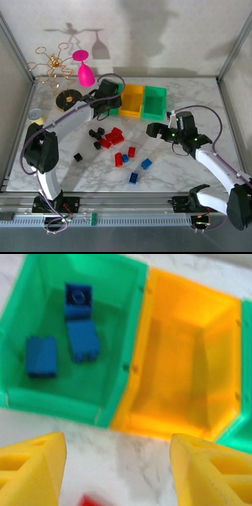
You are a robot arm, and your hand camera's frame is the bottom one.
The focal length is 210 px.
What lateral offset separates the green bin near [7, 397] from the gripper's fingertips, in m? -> 0.107 meters to the left
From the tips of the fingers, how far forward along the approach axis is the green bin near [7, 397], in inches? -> around 3.6 inches
